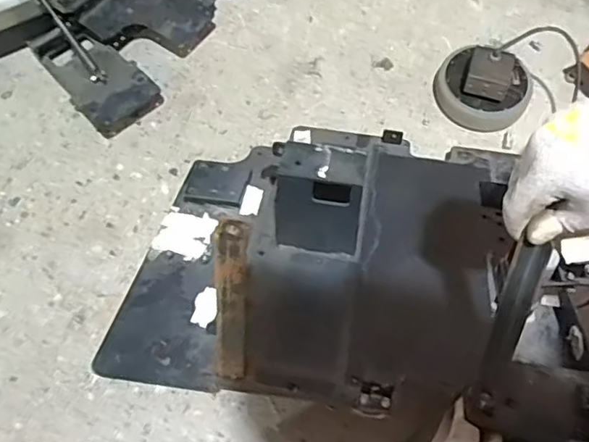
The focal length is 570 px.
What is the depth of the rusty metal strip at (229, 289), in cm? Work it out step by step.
Endpoints: (232, 217), (226, 380)
Actual span ≈ 13.3 cm
Apparent span = √((232 − 226)² + (380 − 217)²) = 163 px
Distance = focal length × actual span ÷ apparent span = 570 × 13.3 ÷ 163 = 46.5 cm
